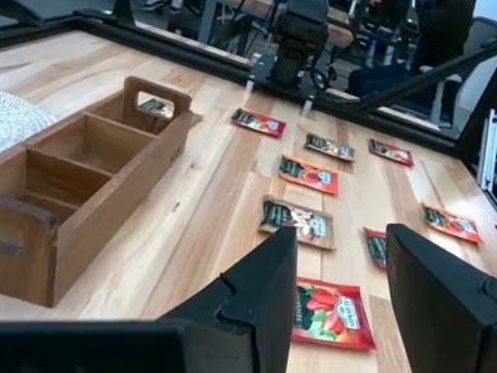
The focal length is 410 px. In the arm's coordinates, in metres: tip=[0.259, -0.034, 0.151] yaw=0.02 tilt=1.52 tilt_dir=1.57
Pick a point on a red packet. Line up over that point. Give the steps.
Red packet: pixel (330, 313)
Going straight down, the gripper lands: below the image
Offset right in the image: about 0.061 m
Offset up in the image: about 0.152 m
Image right, in the arm's axes = (cos(yaw), sin(yaw)) = (cos(0.02), sin(0.02)) = (1.000, 0.020)
Image up, in the arm's axes = (-sin(yaw), cos(yaw)) = (-0.020, 1.000)
Move = offset right * image right + offset up * image up = 0.061 * (1.000, 0.020) + 0.152 * (-0.020, 1.000) = (0.058, 0.153) m
Goal = tip + move = (0.259, -0.034) + (0.058, 0.153) = (0.317, 0.119) m
Distance to move = sqrt(0.058^2 + 0.153^2) = 0.164 m
Lined up to begin with (within 0.02 m)? 0.164 >= 0.02, so no
